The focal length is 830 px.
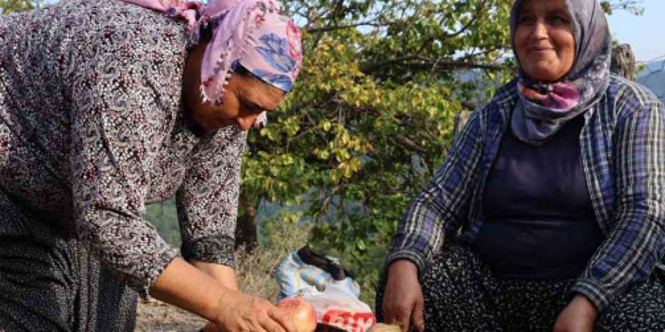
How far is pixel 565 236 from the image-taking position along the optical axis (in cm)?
275

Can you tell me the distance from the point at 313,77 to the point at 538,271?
11.8ft

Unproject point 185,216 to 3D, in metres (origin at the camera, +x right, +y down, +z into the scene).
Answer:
(-0.52, 0.18, 2.99)

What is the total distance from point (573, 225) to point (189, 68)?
1.35 m

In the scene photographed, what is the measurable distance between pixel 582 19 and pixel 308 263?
5.64 feet

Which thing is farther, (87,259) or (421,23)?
(421,23)

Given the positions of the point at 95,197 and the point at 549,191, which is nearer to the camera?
the point at 95,197

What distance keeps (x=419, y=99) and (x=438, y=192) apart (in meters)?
2.93

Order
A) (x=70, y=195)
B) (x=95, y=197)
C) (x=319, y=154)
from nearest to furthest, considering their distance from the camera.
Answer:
1. (x=95, y=197)
2. (x=70, y=195)
3. (x=319, y=154)

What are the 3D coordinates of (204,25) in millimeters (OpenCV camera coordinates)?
(-365, -401, 2396)

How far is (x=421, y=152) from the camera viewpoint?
20.8 feet

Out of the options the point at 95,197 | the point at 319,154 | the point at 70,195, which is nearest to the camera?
the point at 95,197

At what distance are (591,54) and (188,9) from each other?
136cm

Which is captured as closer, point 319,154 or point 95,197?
point 95,197

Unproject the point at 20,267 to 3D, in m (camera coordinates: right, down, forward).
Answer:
(-1.05, 0.34, 2.84)

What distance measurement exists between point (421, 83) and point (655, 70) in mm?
2335

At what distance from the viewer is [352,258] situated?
651cm

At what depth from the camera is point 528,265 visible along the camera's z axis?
110 inches

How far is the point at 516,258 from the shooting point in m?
2.82

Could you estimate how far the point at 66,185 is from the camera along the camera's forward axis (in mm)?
2631

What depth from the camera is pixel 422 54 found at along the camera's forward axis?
6.57m

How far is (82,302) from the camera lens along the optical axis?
9.98 feet

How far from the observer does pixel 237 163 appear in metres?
2.98
